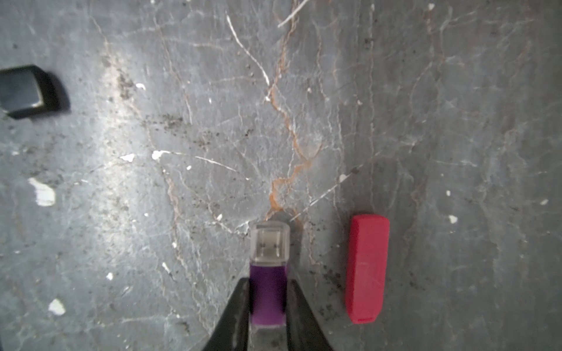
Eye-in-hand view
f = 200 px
If the gripper slid straight sideways into the red cap at (369, 225), which side of the red cap at (369, 225), as the camera sees it, would take the hit, left or right?
=> left
If the image is cropped to the columns between its left edge and the red cap at (369, 225)'s center, is the purple usb drive's center inside the crop?
=> yes
After a quarter turn clockwise of the image, which of the purple usb drive or the red cap at (369, 225) lies closer to the right edge?
=> the red cap
Compared with the purple usb drive, does the red cap at (369, 225) have more room between it and the photo's bottom edge?
=> yes
